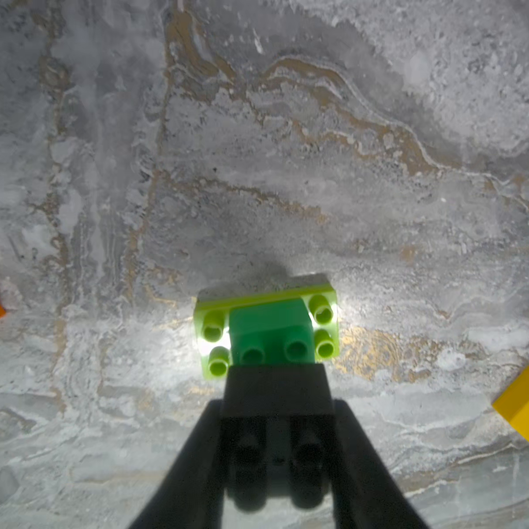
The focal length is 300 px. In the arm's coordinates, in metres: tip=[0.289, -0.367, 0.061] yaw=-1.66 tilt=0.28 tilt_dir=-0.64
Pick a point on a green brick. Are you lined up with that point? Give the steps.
Green brick: at (264, 322)
Spot straight below the gripper: (280, 417)
Gap right in the picture: about -0.003 m
Gap up in the picture: about 0.019 m
Picture right, in the arm's axes = (cos(yaw), sin(yaw)) = (cos(-1.66), sin(-1.66)) = (-0.089, -0.996)
Picture up, in the arm's axes = (-sin(yaw), cos(yaw)) = (0.996, -0.089)
Move = gap right * picture right + gap up * picture up = -0.003 * (-0.089, -0.996) + 0.019 * (0.996, -0.089) = (0.019, 0.001) m
Target = tip + move = (0.289, -0.367) + (0.019, 0.001) = (0.308, -0.366) m
Length of the move = sqrt(0.019^2 + 0.001^2) = 0.019 m
Lined up (within 0.02 m)? 0.019 < 0.02, so yes
